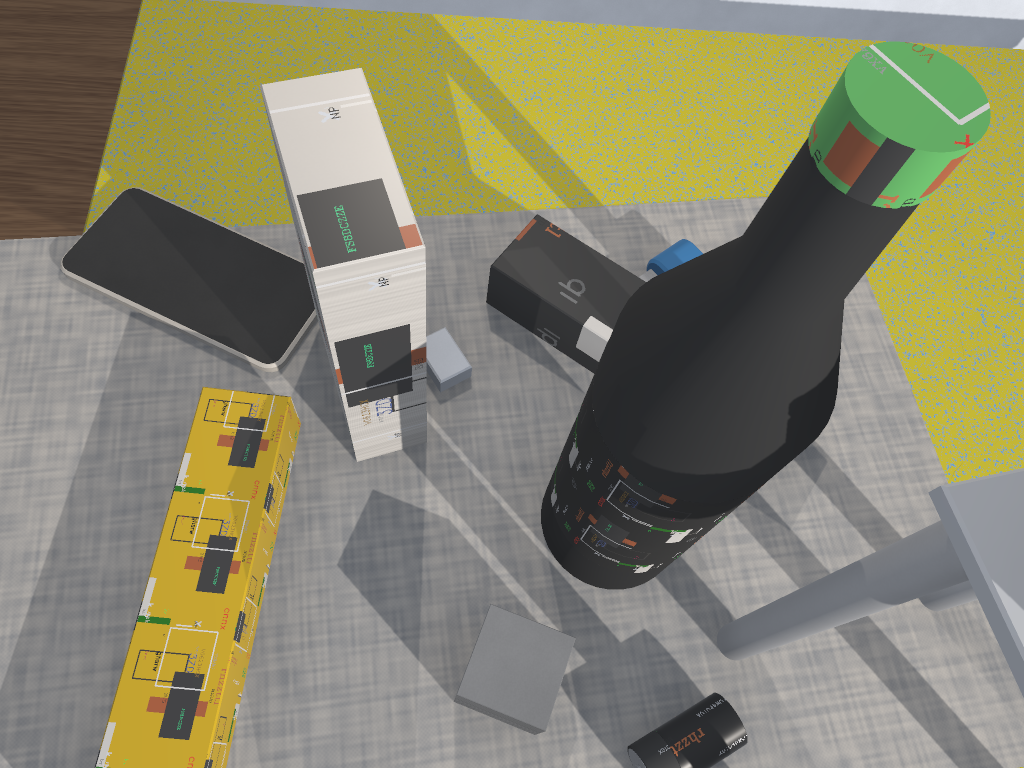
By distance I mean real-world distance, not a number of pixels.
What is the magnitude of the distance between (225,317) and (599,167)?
262 mm

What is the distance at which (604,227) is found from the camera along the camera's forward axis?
51.4cm

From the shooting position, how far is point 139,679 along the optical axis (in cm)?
33.9

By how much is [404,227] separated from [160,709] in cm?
23.0

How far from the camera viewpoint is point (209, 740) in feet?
1.09

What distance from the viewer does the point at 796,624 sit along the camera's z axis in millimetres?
322

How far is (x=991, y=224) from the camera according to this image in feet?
1.79

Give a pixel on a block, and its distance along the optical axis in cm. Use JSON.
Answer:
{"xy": [445, 360], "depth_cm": 44.6}

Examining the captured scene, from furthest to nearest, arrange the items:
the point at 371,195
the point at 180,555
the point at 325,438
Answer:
1. the point at 325,438
2. the point at 180,555
3. the point at 371,195

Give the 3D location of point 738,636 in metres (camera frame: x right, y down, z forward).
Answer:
(0.108, 0.120, 0.377)

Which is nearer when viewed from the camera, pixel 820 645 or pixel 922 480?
pixel 820 645

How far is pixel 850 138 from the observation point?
159 mm

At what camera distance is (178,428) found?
16.85 inches

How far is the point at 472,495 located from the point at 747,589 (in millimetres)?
154

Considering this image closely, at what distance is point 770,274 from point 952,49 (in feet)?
1.84

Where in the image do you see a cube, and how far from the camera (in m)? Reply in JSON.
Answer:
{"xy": [515, 670], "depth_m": 0.350}

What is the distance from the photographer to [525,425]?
448mm

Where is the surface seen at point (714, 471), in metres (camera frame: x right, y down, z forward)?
(0.064, 0.028, 0.250)

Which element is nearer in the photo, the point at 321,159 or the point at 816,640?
the point at 321,159
